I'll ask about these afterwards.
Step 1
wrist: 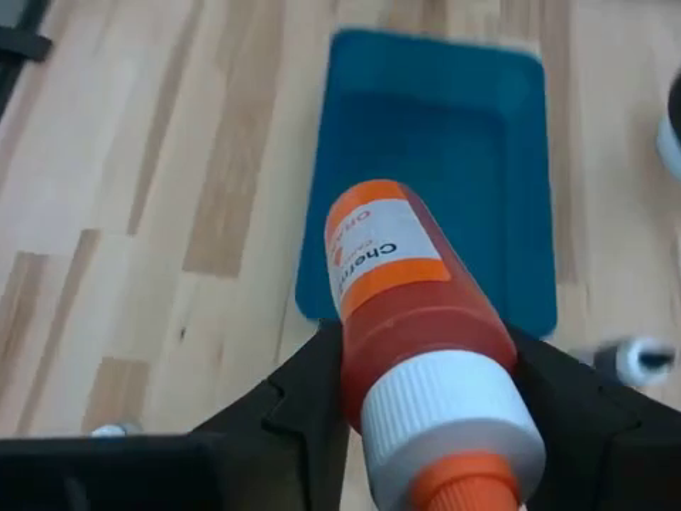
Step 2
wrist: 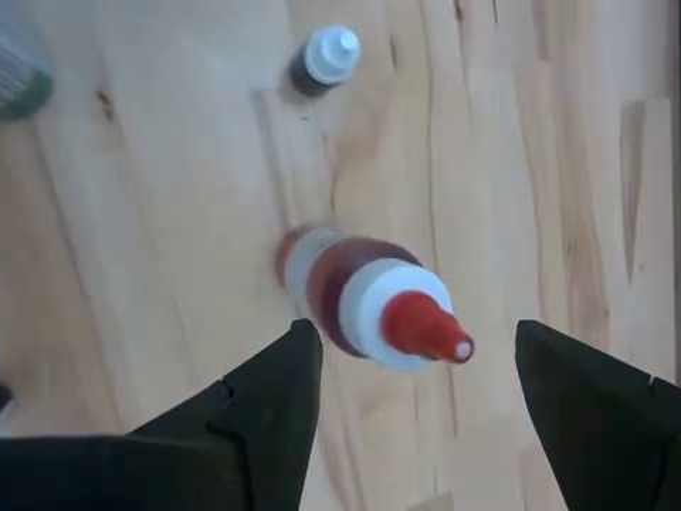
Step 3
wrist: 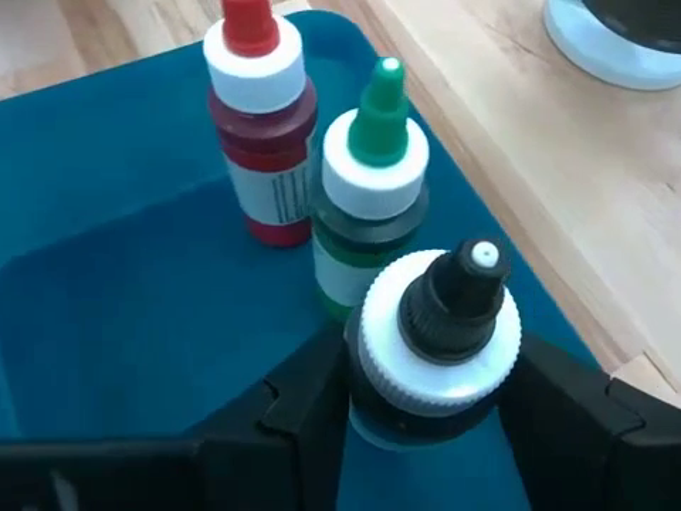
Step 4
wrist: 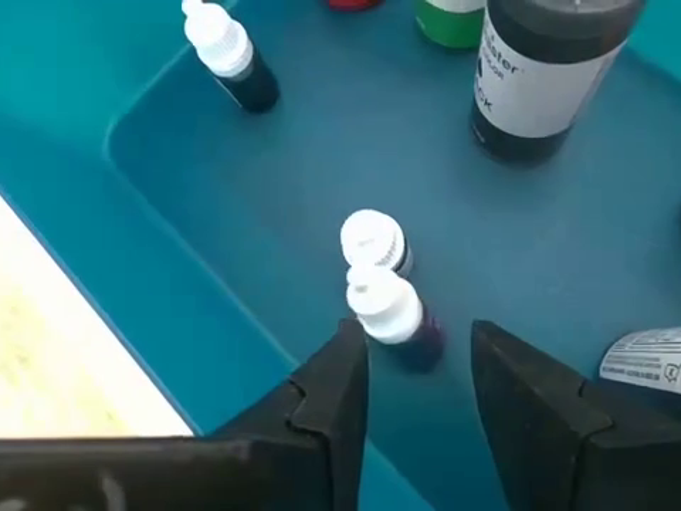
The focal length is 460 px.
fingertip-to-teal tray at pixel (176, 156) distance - 5.3 in.
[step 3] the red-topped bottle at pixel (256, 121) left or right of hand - Left.
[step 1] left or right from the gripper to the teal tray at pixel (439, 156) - Right.
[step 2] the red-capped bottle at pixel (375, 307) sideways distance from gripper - Left 0.4 in.
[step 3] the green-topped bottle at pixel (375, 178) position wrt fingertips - Left 0.4 in, up 1.4 in, forward 0.6 in.
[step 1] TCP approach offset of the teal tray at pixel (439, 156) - 13.6 in.
